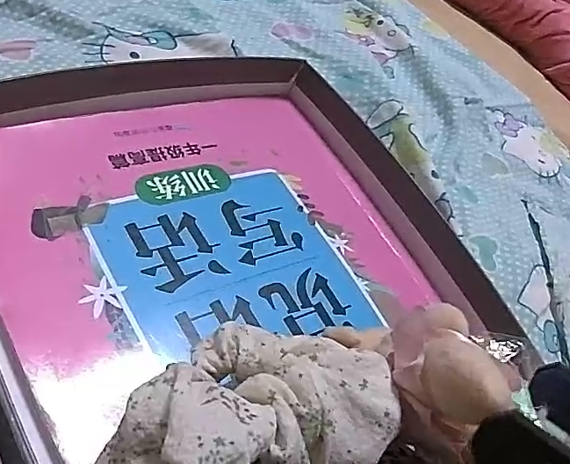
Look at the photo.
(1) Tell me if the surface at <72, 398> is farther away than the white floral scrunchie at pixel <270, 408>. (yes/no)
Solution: yes
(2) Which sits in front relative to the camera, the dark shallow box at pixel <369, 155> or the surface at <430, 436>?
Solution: the surface at <430, 436>
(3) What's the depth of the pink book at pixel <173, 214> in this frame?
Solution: ~246 mm
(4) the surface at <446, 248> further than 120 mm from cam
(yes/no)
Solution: yes
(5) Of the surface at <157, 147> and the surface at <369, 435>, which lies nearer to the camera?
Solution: the surface at <369, 435>
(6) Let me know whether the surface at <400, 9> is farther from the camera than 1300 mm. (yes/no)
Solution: no
